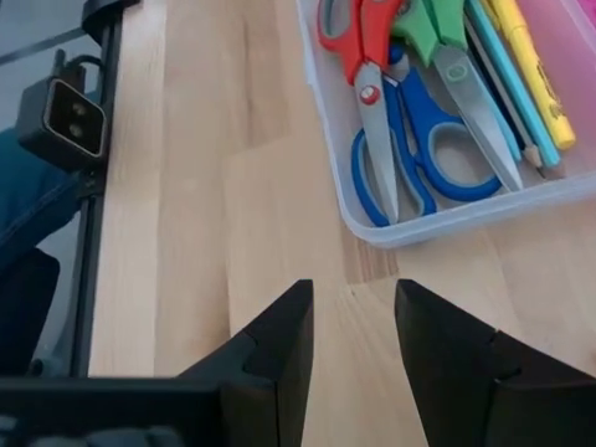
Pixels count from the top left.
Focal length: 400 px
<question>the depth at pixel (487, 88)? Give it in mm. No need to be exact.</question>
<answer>From the lens, pixel (487, 88) is about 211 mm away.</answer>
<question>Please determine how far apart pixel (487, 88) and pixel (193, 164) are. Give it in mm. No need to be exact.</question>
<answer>The vector from pixel (487, 88) to pixel (193, 164) has a length of 182 mm.</answer>
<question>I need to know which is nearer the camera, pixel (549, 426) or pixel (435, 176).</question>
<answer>From the camera's viewpoint, the closer of pixel (549, 426) and pixel (435, 176) is pixel (549, 426).</answer>
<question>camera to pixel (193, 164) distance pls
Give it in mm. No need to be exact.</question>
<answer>The camera depth at pixel (193, 164) is 268 mm.</answer>
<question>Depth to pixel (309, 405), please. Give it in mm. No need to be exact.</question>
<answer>Measured from the camera, pixel (309, 405) is 189 mm away.</answer>
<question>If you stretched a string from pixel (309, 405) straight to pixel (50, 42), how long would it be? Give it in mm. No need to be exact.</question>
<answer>The 3D distance between pixel (309, 405) and pixel (50, 42) comes to 2252 mm.</answer>
